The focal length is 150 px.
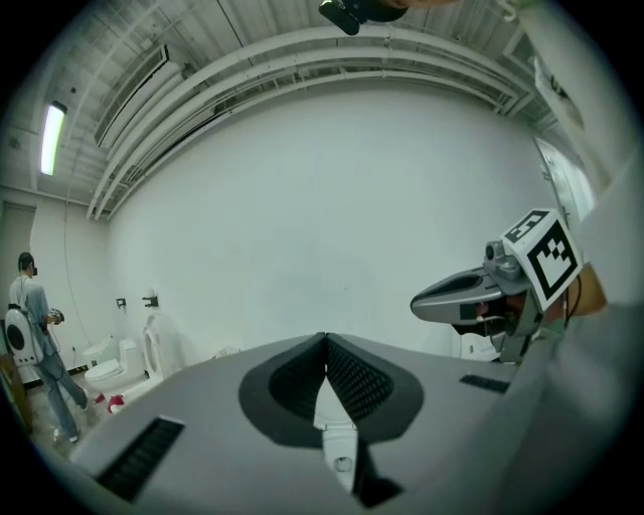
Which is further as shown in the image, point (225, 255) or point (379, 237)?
point (225, 255)

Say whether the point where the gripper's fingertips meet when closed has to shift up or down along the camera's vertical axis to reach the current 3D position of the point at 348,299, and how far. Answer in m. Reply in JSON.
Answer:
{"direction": "down", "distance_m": 0.161}

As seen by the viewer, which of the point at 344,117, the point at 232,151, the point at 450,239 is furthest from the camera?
the point at 232,151

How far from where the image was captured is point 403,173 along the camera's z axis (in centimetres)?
75.7

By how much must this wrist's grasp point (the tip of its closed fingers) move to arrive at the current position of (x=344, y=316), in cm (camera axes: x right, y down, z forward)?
(10.9, 25.3, 65.1)

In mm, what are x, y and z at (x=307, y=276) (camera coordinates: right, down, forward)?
(-79, 97, 798)

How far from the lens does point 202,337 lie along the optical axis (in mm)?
874

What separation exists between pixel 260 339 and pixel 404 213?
1.099m

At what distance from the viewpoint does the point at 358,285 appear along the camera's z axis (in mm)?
761

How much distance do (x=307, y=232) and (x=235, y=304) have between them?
0.623 meters

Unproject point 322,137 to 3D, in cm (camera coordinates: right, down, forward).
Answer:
(0.2, -78.3, 83.1)

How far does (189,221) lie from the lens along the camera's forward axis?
944 millimetres

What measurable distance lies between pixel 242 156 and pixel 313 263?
94.2cm

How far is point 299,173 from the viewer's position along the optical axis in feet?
2.743

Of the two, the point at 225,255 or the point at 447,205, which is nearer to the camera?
the point at 447,205

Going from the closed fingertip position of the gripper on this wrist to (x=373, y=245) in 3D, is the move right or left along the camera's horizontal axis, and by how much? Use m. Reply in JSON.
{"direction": "right", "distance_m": 0.259}

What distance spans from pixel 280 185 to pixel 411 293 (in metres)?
0.962

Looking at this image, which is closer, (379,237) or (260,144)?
(379,237)

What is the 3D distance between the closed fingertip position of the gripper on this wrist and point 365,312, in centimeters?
71.2

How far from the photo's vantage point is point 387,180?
0.767 metres

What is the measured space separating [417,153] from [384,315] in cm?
99.6

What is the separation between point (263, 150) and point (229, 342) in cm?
132.7

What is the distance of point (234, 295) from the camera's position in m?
0.851

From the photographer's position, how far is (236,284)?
85.3cm

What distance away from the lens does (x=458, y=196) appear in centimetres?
70.7

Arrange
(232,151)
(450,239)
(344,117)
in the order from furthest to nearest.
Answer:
(232,151) > (344,117) > (450,239)

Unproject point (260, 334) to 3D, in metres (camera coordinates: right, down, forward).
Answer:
(-0.371, 0.459, 0.815)
